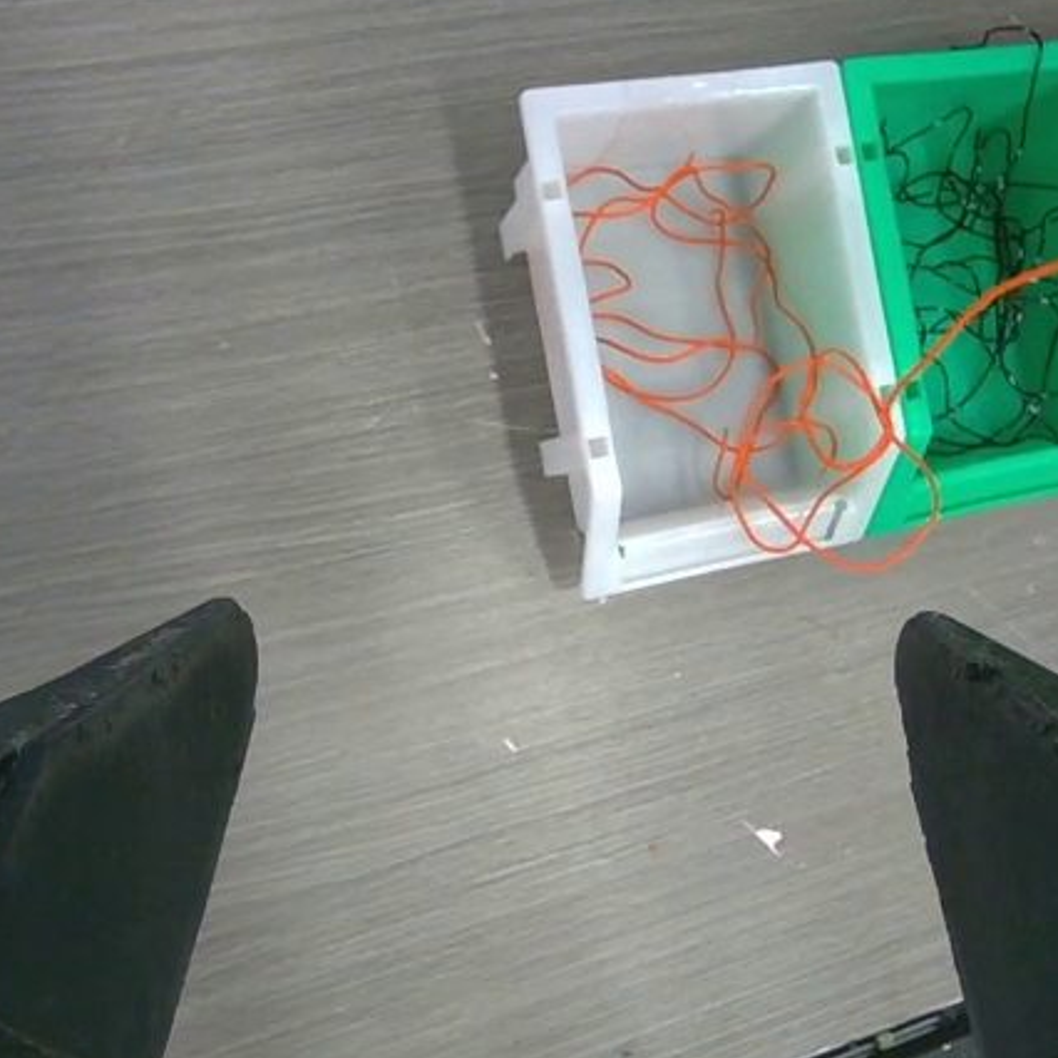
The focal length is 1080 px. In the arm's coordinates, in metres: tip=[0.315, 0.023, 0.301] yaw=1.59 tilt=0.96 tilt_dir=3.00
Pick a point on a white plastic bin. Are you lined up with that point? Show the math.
White plastic bin: at (656, 522)
Spot straight below the gripper: (413, 580)
Error right in the picture ~ 0.091 m
Error up in the picture ~ 0.023 m
Picture right, in the arm's axes = (cos(yaw), sin(yaw)) = (cos(1.59), sin(1.59)) = (-0.019, 1.000)
Picture up, in the arm's axes = (-sin(yaw), cos(yaw)) = (-1.000, -0.019)
Move = error right * picture right + error up * picture up = 0.091 * (-0.019, 1.000) + 0.023 * (-1.000, -0.019) = (-0.025, 0.091) m
New position = tip + move = (0.315, 0.023) + (-0.025, 0.091) = (0.290, 0.114) m
Length of the move = sqrt((-0.025)**2 + 0.091**2) = 0.094 m
Lined up (within 0.02 m)? 0.094 >= 0.02, so no
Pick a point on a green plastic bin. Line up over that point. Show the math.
Green plastic bin: at (1031, 408)
Spot straight below the gripper: (413, 580)
Error right in the picture ~ 0.272 m
Error up in the picture ~ 0.077 m
Picture right, in the arm's axes = (cos(yaw), sin(yaw)) = (cos(1.59), sin(1.59)) = (-0.019, 1.000)
Picture up, in the arm's axes = (-sin(yaw), cos(yaw)) = (-1.000, -0.019)
Move = error right * picture right + error up * picture up = 0.272 * (-0.019, 1.000) + 0.077 * (-1.000, -0.019) = (-0.082, 0.271) m
New position = tip + move = (0.315, 0.023) + (-0.082, 0.271) = (0.233, 0.294) m
Length of the move = sqrt((-0.082)**2 + 0.271**2) = 0.283 m
Lined up to begin with (within 0.02 m)? 0.283 >= 0.02, so no
